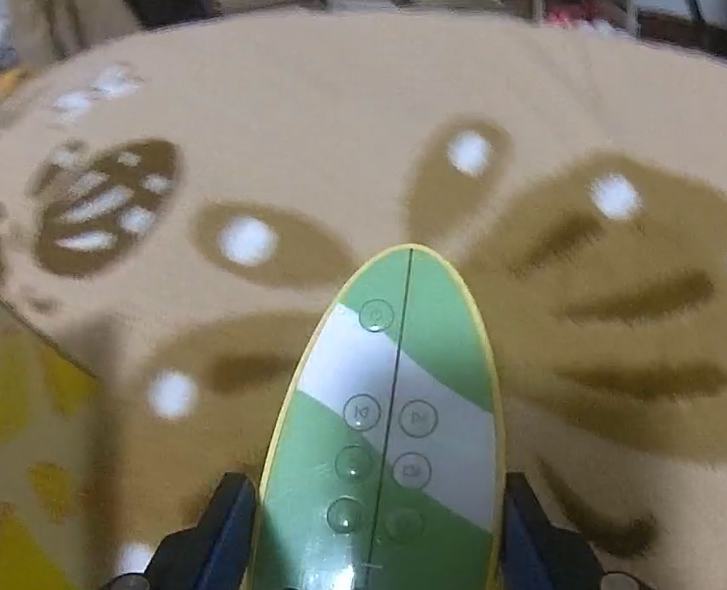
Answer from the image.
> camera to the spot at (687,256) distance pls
About 204 mm.
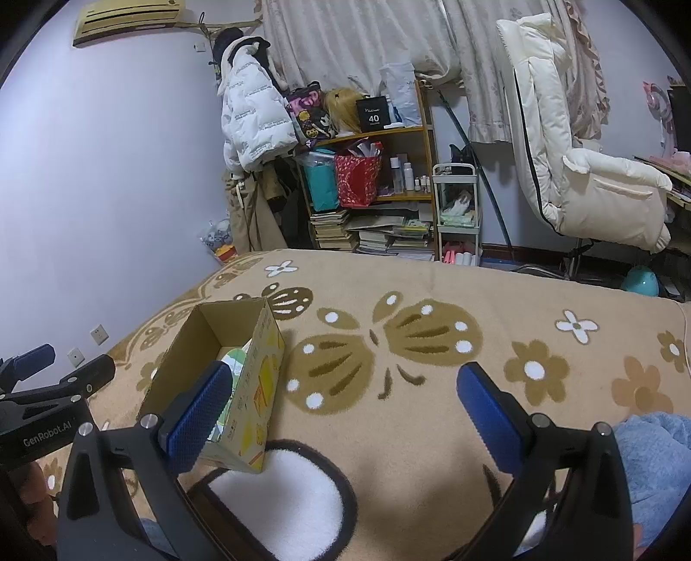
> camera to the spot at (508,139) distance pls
About 858 mm.
